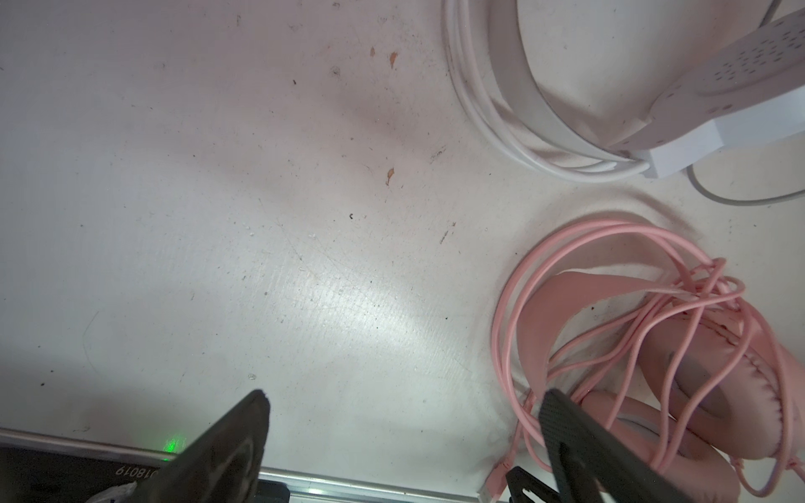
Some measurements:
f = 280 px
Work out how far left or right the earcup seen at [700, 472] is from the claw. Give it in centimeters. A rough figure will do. Right by 21 centimeters
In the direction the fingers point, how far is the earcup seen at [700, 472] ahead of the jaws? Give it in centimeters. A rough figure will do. ~5 centimeters
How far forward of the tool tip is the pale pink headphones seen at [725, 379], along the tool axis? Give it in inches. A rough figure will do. ~3 inches
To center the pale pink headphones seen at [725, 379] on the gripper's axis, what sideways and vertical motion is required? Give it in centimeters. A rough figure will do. Right by 22 centimeters, down by 7 centimeters
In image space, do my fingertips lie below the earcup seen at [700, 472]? No
